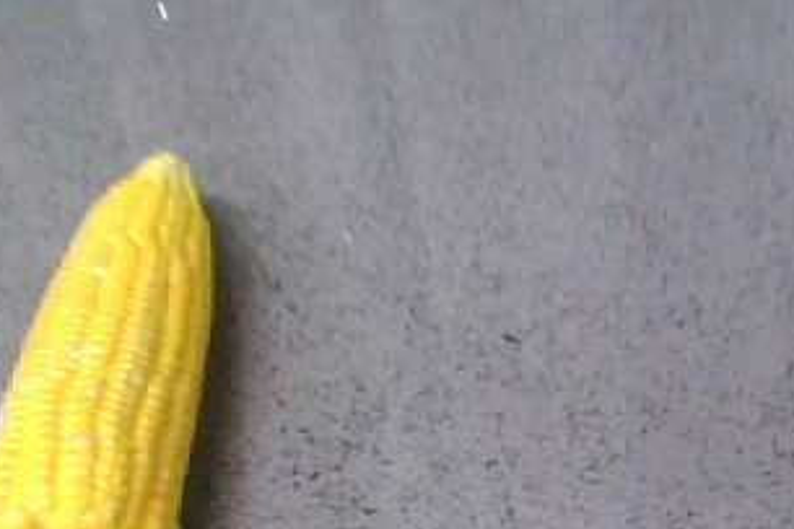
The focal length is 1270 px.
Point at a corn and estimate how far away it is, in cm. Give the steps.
Pixel: (76, 499)
Endpoints: (18, 362), (195, 421)
Span in pixels = √((195 − 18)² + (421 − 362)²) = 187 px
Real span ≈ 4.9 cm
Distance = focal length × real span / span in pixels = 1270 × 4.9 / 187 = 33.3 cm
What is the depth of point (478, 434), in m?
0.383
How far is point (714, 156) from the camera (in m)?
0.477
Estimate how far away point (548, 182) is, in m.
0.470
